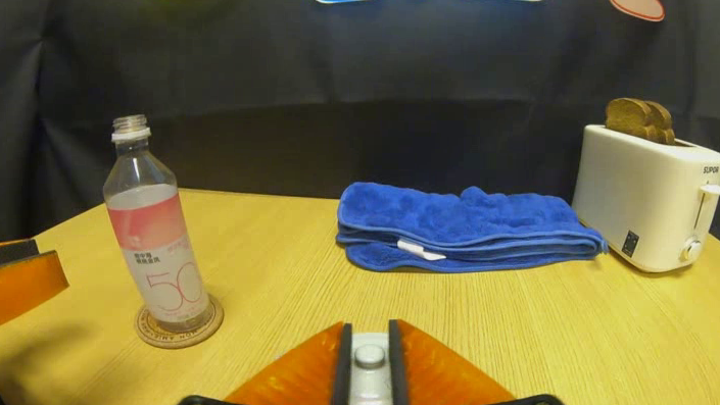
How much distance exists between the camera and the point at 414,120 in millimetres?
499

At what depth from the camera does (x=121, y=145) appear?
0.636ft

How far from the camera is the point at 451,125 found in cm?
49.1

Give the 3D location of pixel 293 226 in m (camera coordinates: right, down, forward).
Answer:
(-0.099, 0.042, 0.484)

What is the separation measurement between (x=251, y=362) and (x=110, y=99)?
73.7cm

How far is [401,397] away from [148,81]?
73.9 cm

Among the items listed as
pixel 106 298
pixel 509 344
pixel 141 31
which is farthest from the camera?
pixel 141 31

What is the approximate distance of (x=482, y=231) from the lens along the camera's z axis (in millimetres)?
378

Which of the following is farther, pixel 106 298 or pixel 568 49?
pixel 568 49

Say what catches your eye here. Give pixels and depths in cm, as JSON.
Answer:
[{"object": "lid", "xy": [371, 360], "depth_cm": 11.5}]

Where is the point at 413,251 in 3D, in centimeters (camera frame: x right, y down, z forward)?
(6.1, 6.4, 37.0)

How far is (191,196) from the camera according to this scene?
2.037 ft

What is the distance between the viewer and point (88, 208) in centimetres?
58.8

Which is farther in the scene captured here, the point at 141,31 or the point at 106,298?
the point at 141,31

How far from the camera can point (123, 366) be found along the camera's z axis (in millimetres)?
186

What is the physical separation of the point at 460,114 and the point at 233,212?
0.42 metres

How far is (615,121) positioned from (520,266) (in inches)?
10.92

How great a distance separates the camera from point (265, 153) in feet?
1.88
